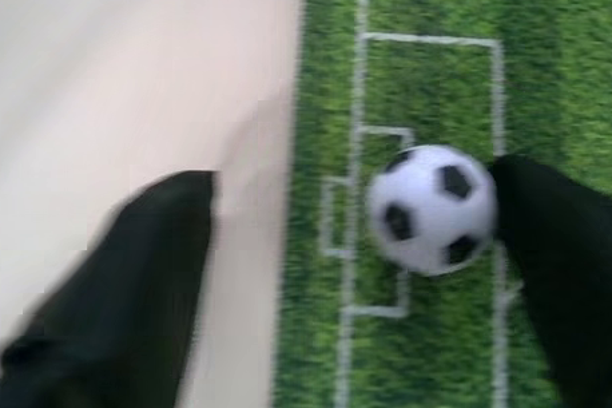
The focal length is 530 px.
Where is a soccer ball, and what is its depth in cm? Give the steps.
Location: (430, 199)
Edges: (432, 145), (432, 274)
Apparent size = 274 - 145 = 129 px
Physical size: about 2.2 cm
Distance from the camera = focal length * physical size / apparent size = 530 * 2.2 / 129 = 9.0 cm
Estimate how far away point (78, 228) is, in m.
0.106
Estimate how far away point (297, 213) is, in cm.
10.2
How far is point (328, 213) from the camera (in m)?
0.102
